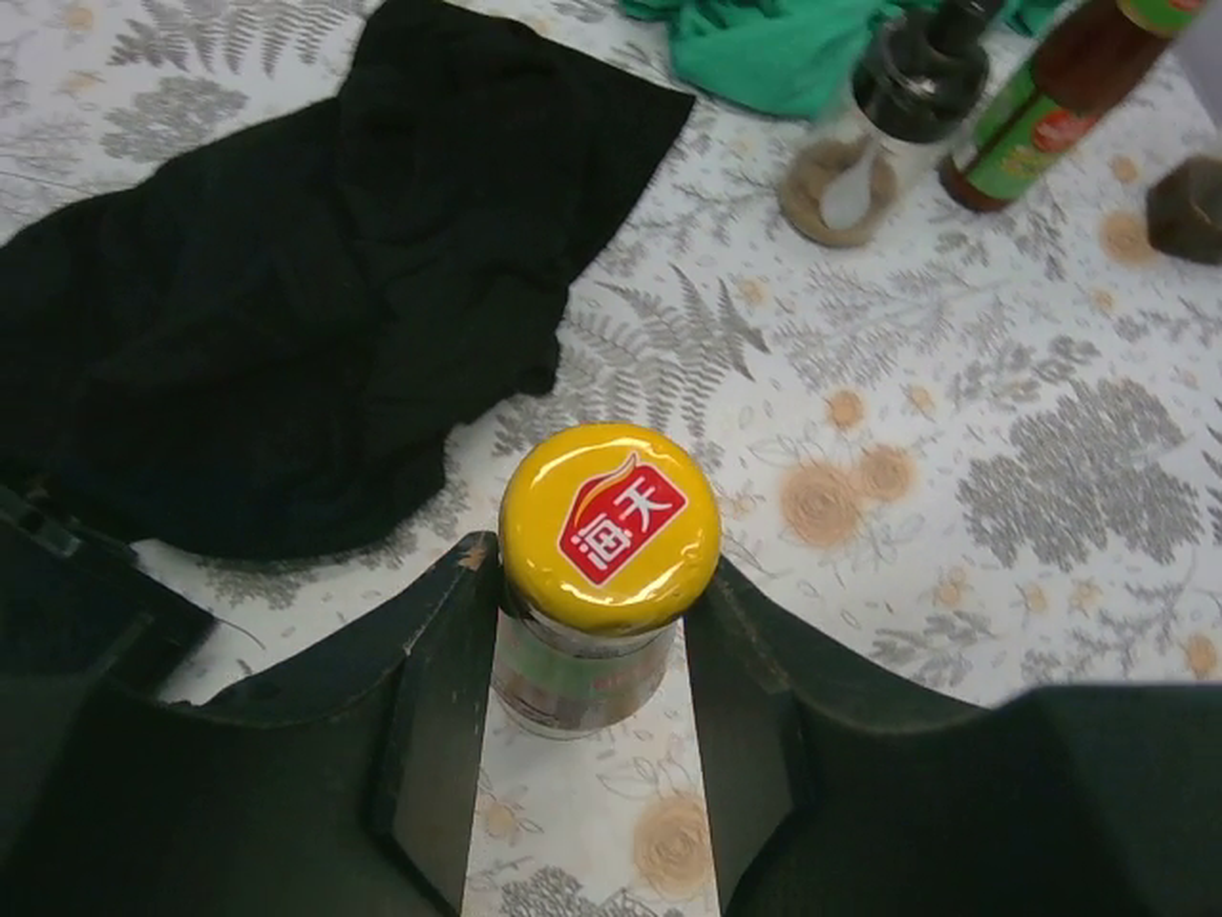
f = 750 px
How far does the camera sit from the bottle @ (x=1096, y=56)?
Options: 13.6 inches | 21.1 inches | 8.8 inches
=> 13.6 inches
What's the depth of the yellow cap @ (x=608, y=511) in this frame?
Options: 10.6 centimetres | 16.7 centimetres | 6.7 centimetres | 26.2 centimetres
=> 10.6 centimetres
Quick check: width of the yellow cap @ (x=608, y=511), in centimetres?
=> 3.1 centimetres
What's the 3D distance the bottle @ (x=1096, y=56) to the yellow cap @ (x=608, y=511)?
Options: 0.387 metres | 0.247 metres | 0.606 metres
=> 0.387 metres
